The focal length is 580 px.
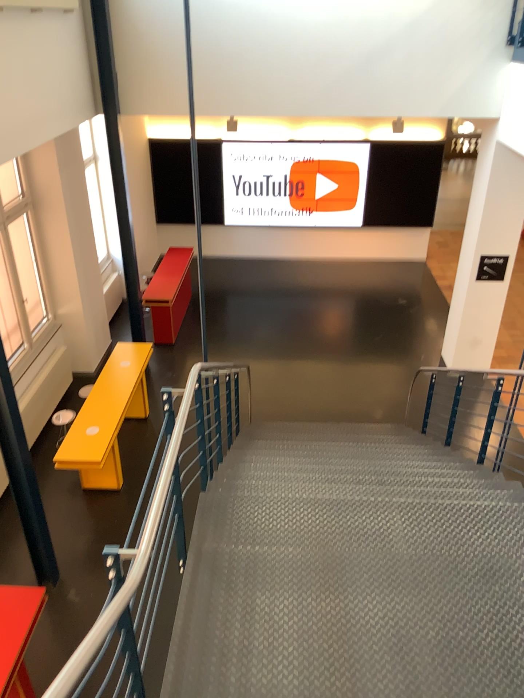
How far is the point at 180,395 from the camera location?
260 cm

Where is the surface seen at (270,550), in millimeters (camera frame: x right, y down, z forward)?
(49, 1109, 3062)

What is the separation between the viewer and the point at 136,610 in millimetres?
2195

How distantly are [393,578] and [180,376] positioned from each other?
148 centimetres

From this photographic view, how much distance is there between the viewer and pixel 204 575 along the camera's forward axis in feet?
9.60

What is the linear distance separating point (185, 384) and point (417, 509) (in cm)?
162

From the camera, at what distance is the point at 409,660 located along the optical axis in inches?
100.0

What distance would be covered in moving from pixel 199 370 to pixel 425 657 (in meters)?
1.64

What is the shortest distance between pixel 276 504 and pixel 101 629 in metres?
2.17

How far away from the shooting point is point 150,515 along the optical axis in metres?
2.06

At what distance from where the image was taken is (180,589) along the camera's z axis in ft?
9.27

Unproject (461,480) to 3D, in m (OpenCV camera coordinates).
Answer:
(1.40, 0.97, 4.03)

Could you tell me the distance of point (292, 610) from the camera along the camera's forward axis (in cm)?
275

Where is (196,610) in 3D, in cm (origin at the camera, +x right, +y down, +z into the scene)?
(-31, 128, 275)

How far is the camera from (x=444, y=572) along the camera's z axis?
9.63ft

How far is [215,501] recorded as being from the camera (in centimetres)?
345
